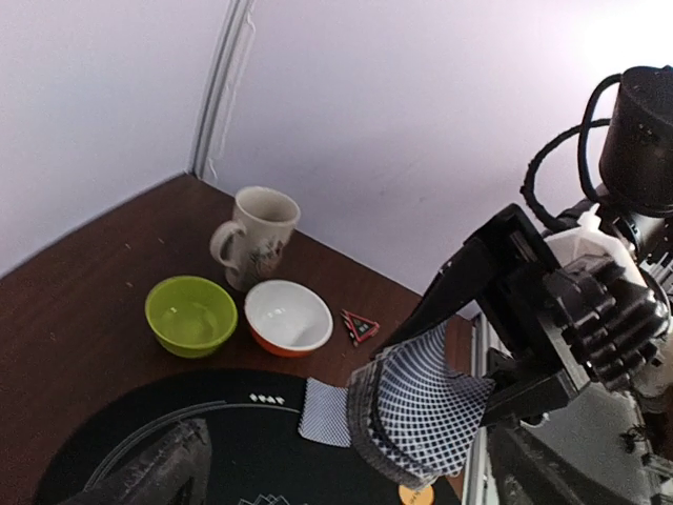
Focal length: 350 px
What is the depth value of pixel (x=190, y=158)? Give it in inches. I'd estimate 28.4 in.
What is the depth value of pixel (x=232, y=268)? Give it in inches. I'd estimate 19.1 in.
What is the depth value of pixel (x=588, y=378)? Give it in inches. I'd estimate 5.5 in.
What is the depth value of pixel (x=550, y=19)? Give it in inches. I'd estimate 17.0 in.
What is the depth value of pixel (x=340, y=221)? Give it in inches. I'd estimate 29.0 in.
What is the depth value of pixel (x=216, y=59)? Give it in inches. I'd estimate 24.0 in.
